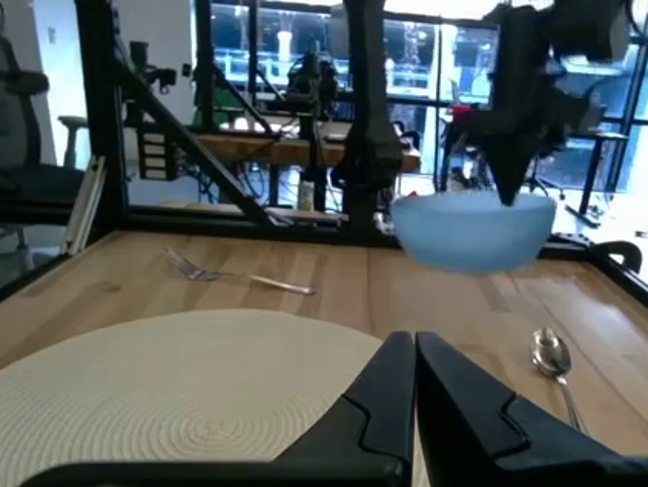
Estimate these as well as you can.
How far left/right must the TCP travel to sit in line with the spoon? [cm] Right 15.1 centimetres.
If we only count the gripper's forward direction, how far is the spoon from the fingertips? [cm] Approx. 31.9 centimetres.
